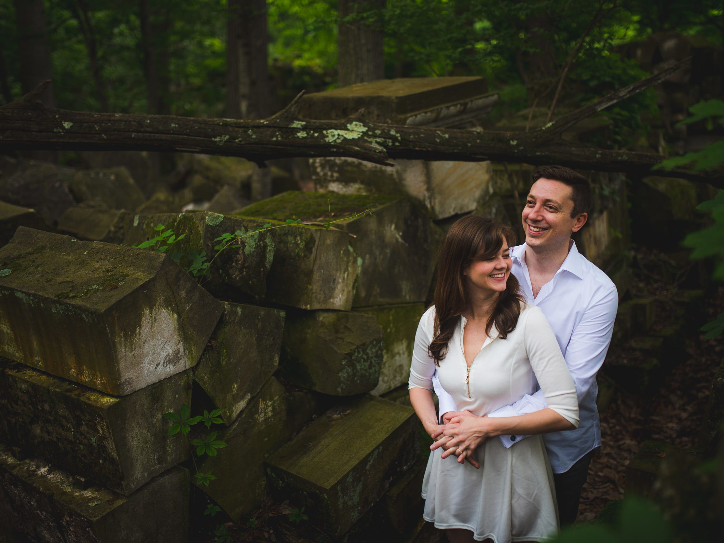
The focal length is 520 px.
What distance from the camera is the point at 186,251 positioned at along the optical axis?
2.68 m

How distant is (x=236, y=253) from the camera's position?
2703 millimetres

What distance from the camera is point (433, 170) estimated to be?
149 inches

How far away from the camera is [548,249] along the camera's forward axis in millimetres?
2337

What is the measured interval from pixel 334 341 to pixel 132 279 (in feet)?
3.74

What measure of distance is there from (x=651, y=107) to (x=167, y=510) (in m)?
6.41

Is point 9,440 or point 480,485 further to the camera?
point 9,440

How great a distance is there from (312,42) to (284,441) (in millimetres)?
12433

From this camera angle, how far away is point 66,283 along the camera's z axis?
2.25m

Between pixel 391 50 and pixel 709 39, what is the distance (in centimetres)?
645

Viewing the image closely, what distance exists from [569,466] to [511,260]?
0.94 m

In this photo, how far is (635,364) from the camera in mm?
4699

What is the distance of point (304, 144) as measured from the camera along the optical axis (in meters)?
3.34

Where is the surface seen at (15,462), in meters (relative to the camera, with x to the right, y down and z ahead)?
(-1.69, 0.93, 2.53)

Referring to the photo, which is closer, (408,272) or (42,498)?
(42,498)

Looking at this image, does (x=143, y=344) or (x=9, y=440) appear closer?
(x=143, y=344)

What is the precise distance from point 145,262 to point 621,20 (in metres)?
5.97

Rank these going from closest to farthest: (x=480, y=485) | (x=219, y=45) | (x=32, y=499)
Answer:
(x=480, y=485)
(x=32, y=499)
(x=219, y=45)

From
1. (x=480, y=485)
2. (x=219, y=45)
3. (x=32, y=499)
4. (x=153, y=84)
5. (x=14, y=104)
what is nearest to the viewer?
(x=480, y=485)

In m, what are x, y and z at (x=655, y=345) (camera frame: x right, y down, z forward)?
(2.80, 0.71, 4.92)

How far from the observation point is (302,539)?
253 cm

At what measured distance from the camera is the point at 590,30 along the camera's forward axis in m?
4.60

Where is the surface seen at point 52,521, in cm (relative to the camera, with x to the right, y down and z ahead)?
(-136, 110, 229)
